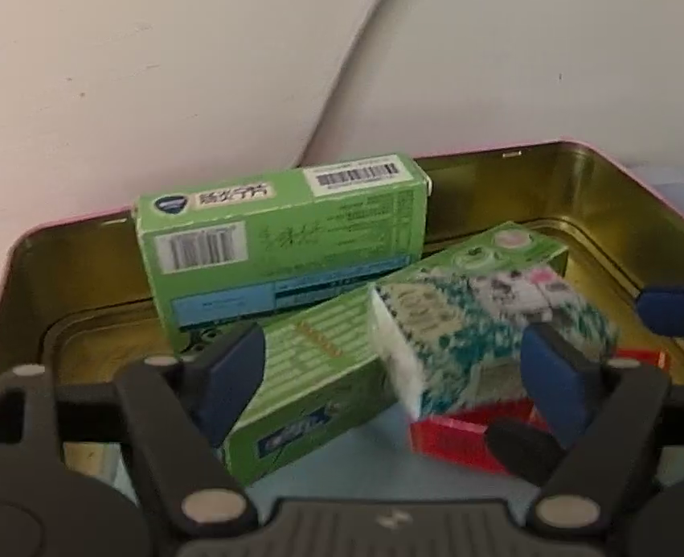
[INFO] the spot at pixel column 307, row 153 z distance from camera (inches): 12.1
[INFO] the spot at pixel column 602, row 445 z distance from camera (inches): 2.9
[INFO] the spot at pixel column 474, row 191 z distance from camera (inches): 11.8
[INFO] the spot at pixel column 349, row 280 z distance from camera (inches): 10.4
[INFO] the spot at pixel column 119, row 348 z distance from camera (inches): 10.6
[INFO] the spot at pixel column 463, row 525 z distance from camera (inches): 2.4
